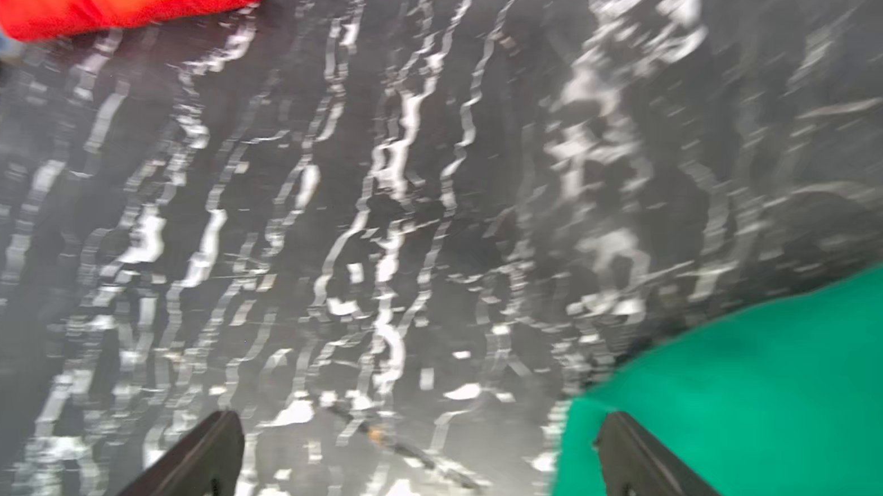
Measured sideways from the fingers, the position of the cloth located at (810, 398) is 6.1 inches to the right.
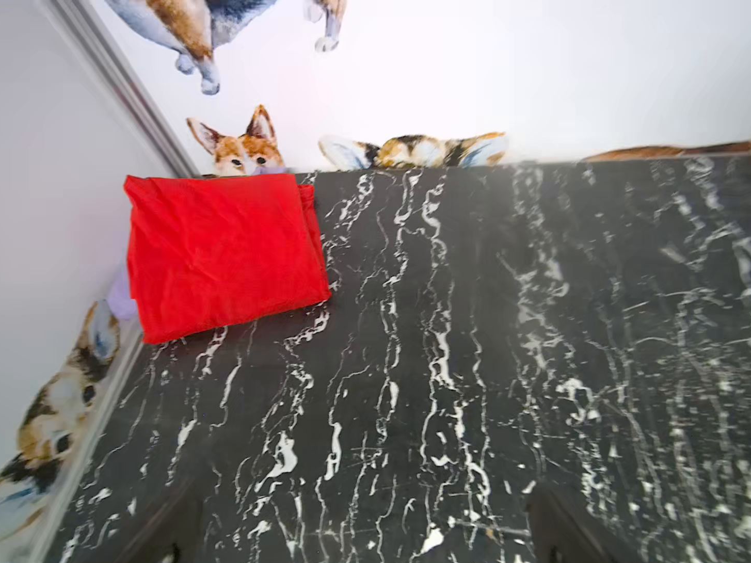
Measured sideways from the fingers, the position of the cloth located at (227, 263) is 6.8 inches to the left.
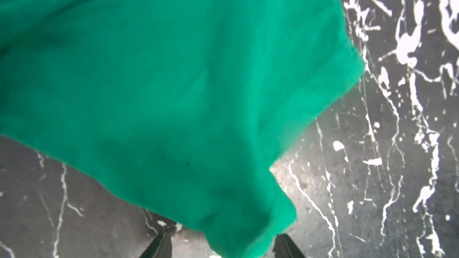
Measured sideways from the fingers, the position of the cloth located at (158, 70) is 1.4 inches to the left.
